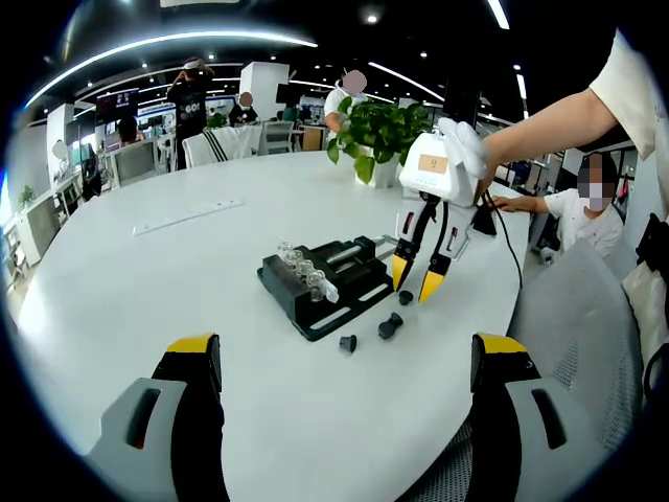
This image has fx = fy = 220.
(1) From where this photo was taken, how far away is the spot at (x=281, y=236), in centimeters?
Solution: Roughly 41 centimeters.
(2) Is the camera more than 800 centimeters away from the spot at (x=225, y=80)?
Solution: no
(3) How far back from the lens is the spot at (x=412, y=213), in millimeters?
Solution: Maybe 249 millimeters.
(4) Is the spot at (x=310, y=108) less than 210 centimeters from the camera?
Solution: no
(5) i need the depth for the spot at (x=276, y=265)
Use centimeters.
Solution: 26 centimeters, roughly.
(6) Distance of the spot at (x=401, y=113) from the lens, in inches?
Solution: Looks like 24 inches.
